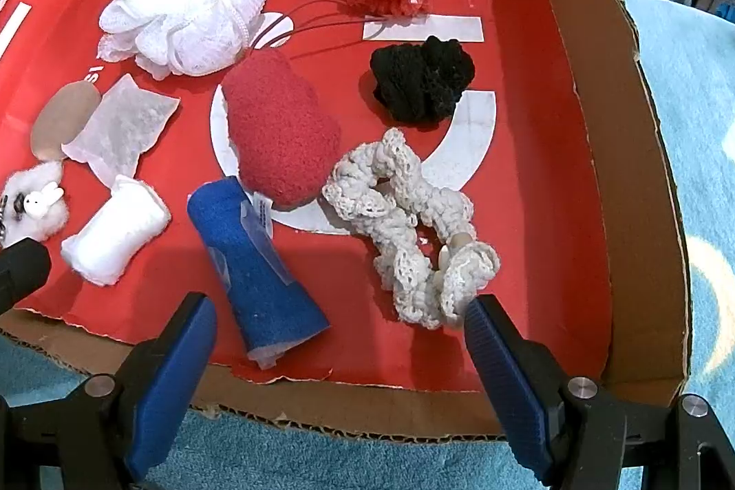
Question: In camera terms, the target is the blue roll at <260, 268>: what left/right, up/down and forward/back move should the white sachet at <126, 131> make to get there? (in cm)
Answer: Right by 7.6 cm, down by 5.7 cm and back by 4.1 cm.

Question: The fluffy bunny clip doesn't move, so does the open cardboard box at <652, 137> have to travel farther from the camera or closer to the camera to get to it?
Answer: Farther.

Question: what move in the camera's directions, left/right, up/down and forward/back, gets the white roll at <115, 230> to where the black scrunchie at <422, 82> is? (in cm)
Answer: Right by 12.6 cm, up by 6.0 cm and forward by 0.7 cm.

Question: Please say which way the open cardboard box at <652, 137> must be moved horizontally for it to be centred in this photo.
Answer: Left.

